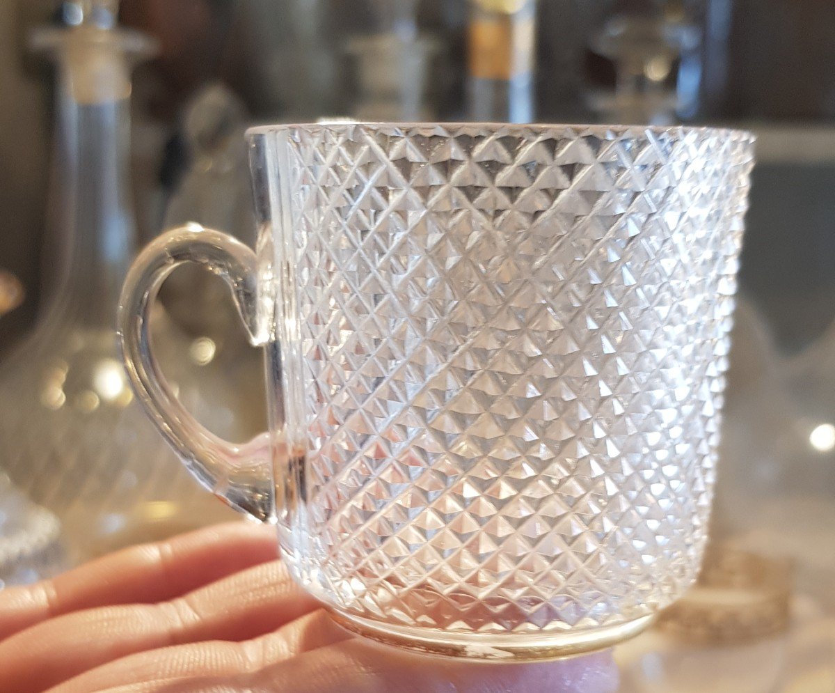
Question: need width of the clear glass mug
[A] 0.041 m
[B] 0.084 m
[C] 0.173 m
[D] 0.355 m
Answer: [B]

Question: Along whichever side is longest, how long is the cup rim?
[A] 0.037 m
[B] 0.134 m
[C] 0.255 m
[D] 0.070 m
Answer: [D]

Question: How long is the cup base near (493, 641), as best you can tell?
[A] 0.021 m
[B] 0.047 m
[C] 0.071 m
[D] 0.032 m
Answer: [B]

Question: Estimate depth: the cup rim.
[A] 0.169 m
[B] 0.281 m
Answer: [A]

